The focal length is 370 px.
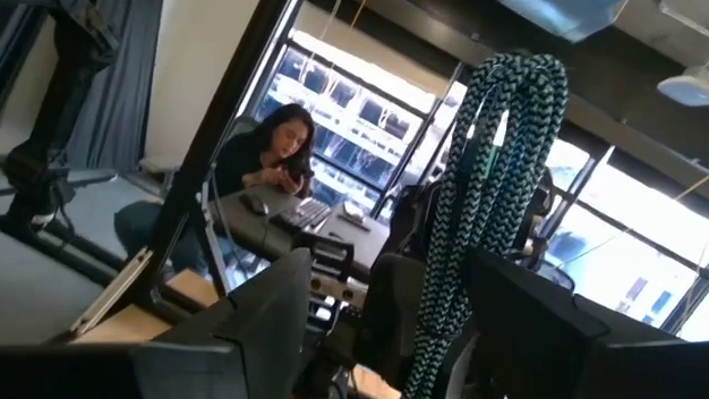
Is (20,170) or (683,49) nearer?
(20,170)

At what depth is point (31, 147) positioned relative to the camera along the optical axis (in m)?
0.63

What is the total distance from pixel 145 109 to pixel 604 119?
13.745 feet

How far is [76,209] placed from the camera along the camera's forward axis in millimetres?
2595

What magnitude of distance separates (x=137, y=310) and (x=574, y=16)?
3518mm

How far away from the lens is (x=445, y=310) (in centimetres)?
11.1

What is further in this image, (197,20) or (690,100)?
(197,20)

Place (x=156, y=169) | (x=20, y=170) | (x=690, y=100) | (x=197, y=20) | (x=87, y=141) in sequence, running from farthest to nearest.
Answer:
(x=197, y=20) > (x=87, y=141) > (x=690, y=100) > (x=156, y=169) > (x=20, y=170)

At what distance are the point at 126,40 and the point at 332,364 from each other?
2985 mm

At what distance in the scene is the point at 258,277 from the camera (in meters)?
0.08

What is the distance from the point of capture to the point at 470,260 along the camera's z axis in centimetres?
10.0

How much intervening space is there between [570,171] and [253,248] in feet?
11.34

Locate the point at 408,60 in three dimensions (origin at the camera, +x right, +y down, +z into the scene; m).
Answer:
(0.528, -1.356, 3.560)

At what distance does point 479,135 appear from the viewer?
0.10m

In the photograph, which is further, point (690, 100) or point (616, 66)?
point (616, 66)

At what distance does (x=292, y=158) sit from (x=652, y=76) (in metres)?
3.48

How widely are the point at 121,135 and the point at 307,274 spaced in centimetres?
366.0

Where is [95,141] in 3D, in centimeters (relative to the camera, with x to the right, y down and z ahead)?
(-204.3, -46.1, 289.0)

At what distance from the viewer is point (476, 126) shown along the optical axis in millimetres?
101

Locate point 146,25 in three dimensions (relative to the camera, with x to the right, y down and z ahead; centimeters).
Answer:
(-160.0, -133.9, 281.1)

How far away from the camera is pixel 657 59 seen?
318.5cm

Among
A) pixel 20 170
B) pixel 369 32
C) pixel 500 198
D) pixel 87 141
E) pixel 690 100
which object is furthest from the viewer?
pixel 369 32

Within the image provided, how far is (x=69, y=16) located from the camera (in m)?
0.52
